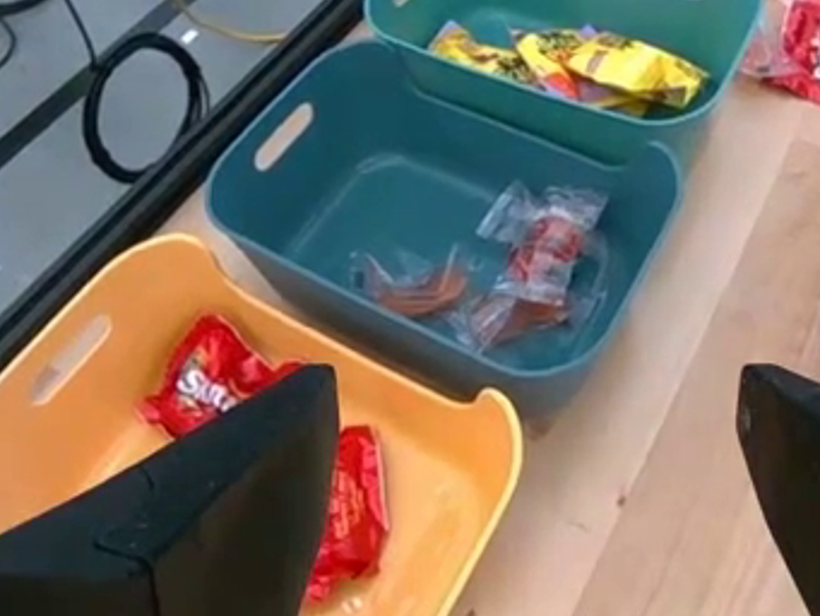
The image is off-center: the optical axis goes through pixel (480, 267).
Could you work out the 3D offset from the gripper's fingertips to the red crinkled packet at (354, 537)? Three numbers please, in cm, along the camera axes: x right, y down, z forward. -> [-6.4, 9.8, 22.7]
